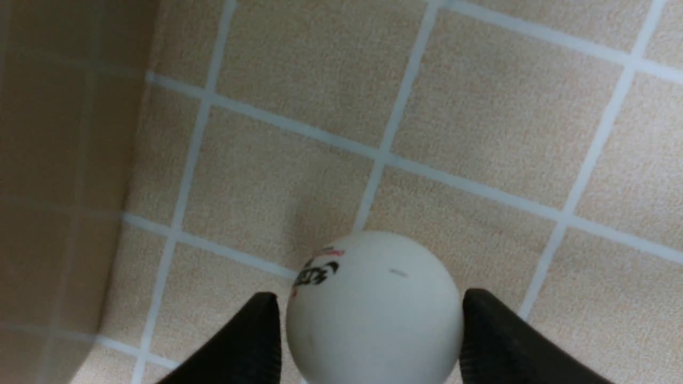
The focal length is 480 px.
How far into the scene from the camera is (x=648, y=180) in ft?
0.379

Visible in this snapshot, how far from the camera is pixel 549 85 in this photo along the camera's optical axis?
0.374 ft

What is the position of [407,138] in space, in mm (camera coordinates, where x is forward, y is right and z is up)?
(121, 14, 15)

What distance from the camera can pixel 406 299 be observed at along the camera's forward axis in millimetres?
95

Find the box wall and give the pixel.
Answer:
(58, 160)

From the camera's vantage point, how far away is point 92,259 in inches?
5.16

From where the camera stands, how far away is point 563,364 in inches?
3.18

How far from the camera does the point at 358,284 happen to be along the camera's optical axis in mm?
95

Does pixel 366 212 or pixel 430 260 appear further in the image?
pixel 366 212

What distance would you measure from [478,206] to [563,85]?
0.113 ft

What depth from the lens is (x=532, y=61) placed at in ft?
0.372

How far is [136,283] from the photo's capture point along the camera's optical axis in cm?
13.9

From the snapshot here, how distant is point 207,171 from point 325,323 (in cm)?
5.8

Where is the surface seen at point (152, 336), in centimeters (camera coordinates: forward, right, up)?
(14.2, -5.8, -4.0)

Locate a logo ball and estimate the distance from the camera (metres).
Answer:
(373, 309), 0.093 metres

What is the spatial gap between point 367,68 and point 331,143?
2.1 cm

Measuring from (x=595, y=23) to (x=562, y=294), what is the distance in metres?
0.065

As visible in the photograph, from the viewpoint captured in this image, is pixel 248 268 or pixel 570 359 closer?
pixel 570 359

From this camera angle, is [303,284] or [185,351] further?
[185,351]
